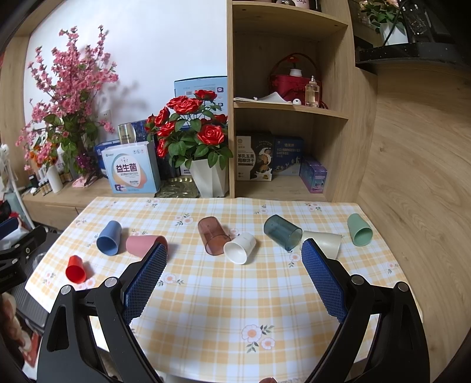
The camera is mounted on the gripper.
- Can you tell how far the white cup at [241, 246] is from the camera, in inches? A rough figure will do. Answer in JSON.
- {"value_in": 16}
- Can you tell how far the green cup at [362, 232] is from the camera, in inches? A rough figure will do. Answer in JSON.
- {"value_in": 18}
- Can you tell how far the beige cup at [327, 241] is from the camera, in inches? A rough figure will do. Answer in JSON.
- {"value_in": 16}
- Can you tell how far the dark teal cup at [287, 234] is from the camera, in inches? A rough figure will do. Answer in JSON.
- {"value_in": 17}
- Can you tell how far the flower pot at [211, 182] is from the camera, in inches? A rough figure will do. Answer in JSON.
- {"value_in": 27}
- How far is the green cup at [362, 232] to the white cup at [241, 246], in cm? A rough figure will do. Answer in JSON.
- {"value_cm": 40}
